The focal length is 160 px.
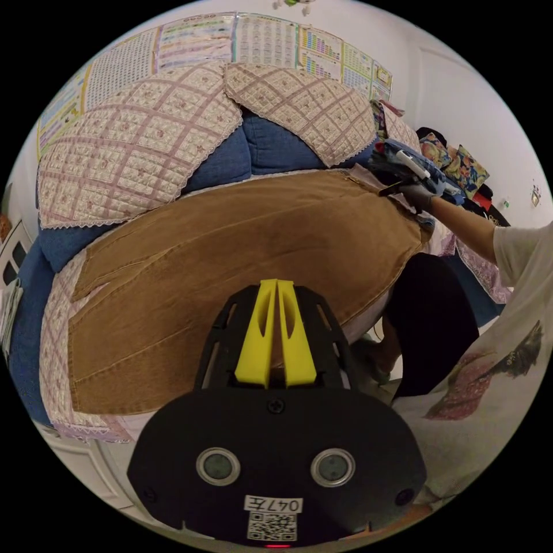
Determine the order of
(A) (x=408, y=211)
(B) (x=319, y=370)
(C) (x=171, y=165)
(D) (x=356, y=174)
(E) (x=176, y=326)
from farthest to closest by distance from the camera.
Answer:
1. (D) (x=356, y=174)
2. (A) (x=408, y=211)
3. (C) (x=171, y=165)
4. (E) (x=176, y=326)
5. (B) (x=319, y=370)

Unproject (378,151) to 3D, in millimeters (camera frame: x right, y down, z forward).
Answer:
(756, -973, 835)

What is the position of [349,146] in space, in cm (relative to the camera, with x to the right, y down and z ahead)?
(60.9, -114.0, 100.4)

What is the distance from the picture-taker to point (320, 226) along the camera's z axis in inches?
22.11

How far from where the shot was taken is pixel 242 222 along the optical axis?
53.3 centimetres

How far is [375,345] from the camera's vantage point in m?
0.93

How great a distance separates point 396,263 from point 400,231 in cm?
24.7

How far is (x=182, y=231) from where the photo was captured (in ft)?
1.80

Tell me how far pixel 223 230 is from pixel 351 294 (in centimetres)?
44.5

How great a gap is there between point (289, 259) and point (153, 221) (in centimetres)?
68.1

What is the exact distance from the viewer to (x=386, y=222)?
0.63 metres

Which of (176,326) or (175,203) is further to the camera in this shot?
(175,203)

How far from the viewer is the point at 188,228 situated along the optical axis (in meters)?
0.56

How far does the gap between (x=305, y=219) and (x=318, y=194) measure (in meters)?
0.30

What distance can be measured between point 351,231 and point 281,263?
1.027ft

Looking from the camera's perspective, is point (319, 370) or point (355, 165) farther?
point (355, 165)

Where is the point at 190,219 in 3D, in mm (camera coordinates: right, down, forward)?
(-372, -265, 601)

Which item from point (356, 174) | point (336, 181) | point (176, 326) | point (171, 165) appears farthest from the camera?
point (356, 174)

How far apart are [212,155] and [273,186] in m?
0.40

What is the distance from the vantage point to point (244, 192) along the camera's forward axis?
0.75m

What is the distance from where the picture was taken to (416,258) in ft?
1.49

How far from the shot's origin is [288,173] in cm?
100.8

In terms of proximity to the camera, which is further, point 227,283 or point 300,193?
point 300,193
